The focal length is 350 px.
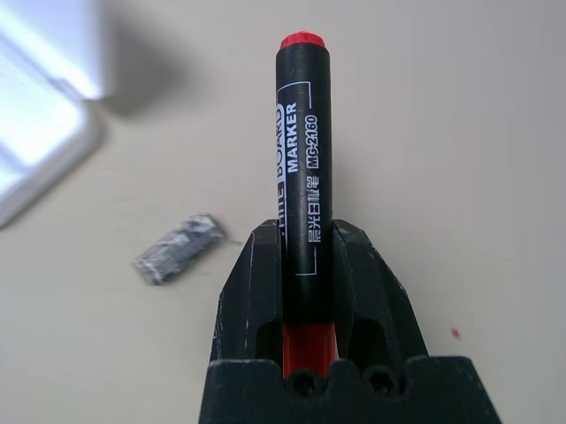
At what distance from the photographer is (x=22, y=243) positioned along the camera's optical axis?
7.13 inches

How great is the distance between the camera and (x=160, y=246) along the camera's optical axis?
183 millimetres

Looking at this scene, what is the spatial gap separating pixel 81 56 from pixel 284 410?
0.741 feet

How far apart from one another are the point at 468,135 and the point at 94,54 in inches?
9.68

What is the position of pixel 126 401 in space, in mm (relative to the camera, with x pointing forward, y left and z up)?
(170, 74, -94)

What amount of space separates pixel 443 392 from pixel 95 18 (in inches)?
10.12

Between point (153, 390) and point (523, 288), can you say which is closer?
point (153, 390)

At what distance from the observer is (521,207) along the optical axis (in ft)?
0.741

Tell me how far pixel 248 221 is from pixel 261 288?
0.378 ft

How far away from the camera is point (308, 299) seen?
107 millimetres

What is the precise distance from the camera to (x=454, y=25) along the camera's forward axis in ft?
0.841

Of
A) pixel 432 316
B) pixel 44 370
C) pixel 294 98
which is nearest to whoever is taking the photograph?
pixel 294 98

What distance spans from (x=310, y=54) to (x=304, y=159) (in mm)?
36

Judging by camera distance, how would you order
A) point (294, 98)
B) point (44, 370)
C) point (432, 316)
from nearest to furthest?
point (294, 98) → point (44, 370) → point (432, 316)

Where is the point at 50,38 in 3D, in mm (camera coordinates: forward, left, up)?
(198, 130, 100)

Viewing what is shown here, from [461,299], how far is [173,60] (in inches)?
9.07

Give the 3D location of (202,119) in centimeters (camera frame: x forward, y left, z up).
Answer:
(21.2, 4.6, 5.6)

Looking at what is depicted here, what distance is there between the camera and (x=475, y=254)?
0.213 meters

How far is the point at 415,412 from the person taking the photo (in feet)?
0.178

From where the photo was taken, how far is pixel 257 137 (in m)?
0.214

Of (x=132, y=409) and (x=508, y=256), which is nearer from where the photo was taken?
(x=132, y=409)

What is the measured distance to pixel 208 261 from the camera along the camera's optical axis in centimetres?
19.2

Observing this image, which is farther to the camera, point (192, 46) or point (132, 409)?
point (192, 46)
